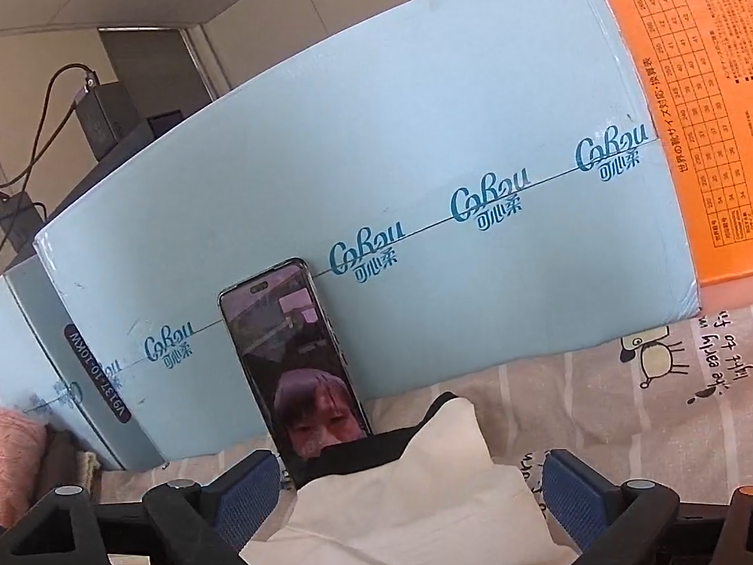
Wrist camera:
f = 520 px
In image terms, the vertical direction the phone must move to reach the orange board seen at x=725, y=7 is up.
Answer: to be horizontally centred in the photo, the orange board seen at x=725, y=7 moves left.
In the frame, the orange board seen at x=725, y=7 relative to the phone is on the right.
